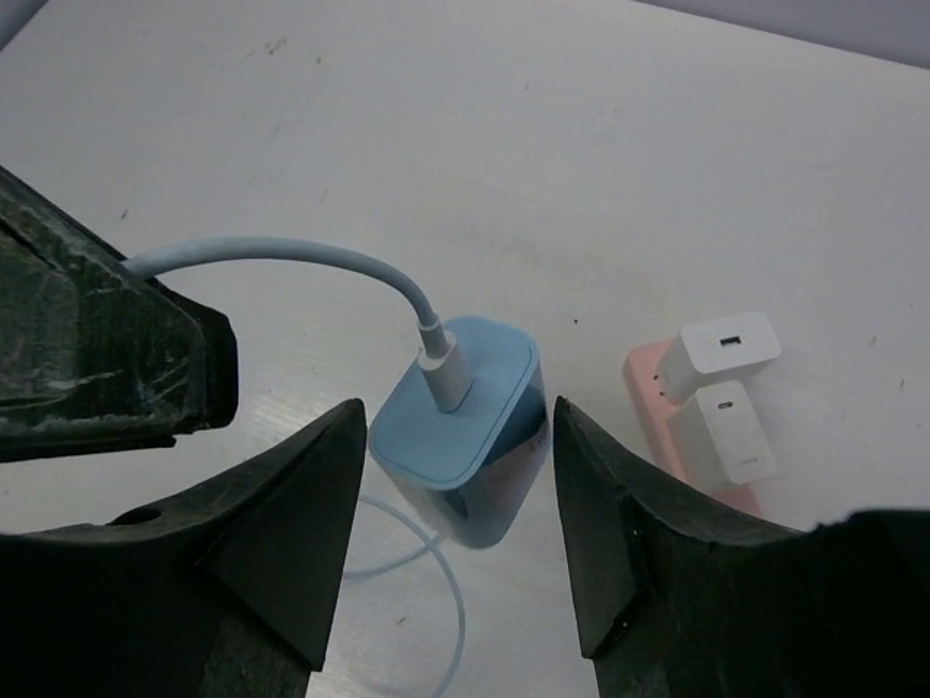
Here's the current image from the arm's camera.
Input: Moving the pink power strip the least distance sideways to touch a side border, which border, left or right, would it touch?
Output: Right.
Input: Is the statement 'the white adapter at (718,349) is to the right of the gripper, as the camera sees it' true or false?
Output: True.
